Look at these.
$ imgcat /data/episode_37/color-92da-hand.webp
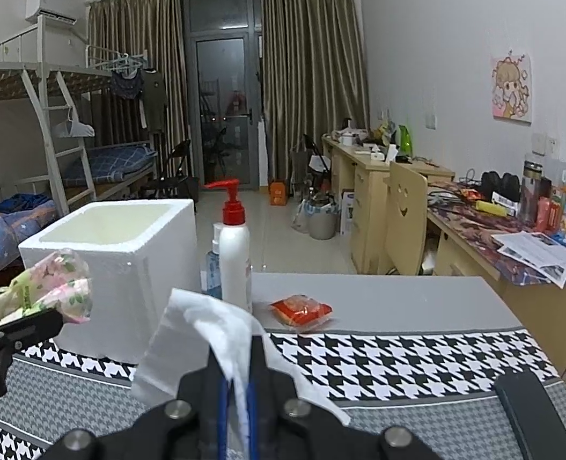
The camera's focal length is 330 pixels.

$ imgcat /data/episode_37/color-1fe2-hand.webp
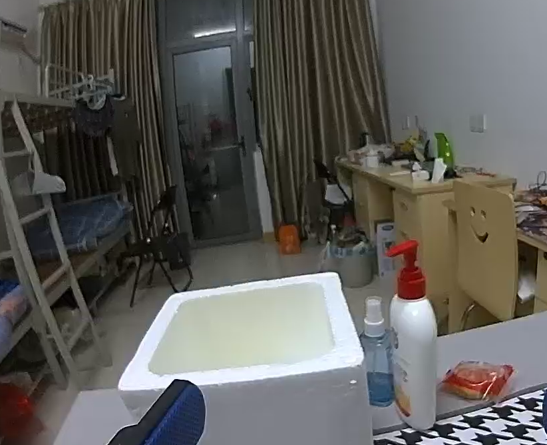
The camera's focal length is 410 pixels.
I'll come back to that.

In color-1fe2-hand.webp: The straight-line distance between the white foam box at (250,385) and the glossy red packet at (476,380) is 0.29 metres.
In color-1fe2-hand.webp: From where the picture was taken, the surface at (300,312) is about 0.41 metres away.
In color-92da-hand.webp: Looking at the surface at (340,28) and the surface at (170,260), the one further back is the surface at (340,28).
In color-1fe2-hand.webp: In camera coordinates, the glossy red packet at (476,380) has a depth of 0.39 metres.
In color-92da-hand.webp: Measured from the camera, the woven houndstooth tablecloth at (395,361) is 0.37 metres away.
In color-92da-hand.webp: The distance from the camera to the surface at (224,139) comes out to 3.91 metres.
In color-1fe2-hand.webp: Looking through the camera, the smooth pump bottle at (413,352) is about 0.35 metres away.
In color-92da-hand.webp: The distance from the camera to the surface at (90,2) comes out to 2.98 metres.
